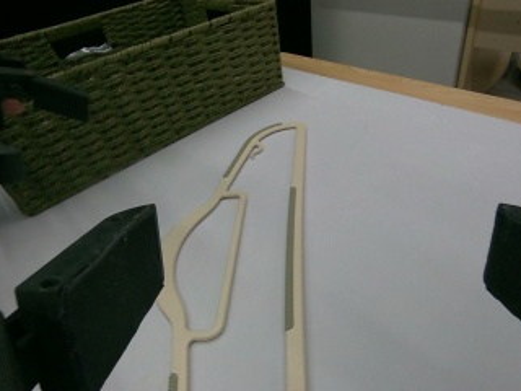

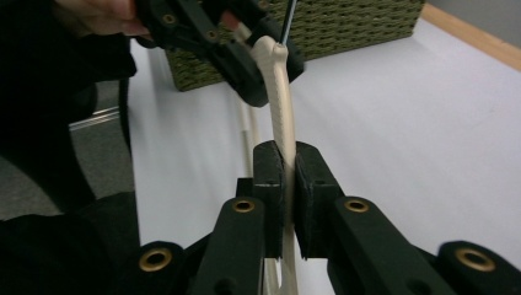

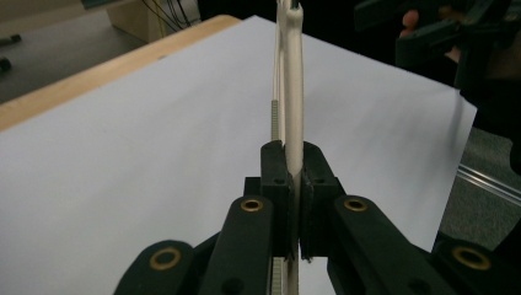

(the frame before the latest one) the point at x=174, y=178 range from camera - 26.4 cm
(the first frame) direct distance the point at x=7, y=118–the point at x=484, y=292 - 42.3 cm
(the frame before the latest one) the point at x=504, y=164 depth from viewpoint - 25.9 cm
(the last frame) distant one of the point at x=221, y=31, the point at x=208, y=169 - The point at x=221, y=31
